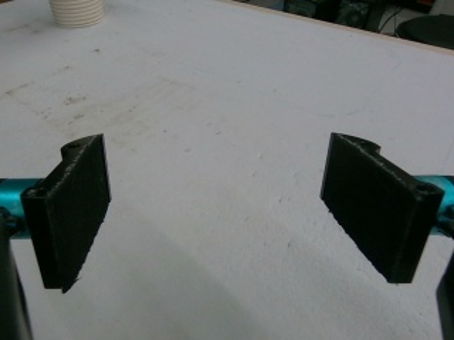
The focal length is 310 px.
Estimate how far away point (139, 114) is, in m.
0.277
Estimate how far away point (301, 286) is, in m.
0.159
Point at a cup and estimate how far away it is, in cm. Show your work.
Pixel: (84, 16)
Edge pixels: (53, 14), (102, 14)
Span in pixels = 102 - 53 = 49 px
Physical span ≈ 6.9 cm
Distance = focal length × physical span / span in pixels = 310 × 6.9 / 49 = 43.7 cm
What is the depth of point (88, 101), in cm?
29.6
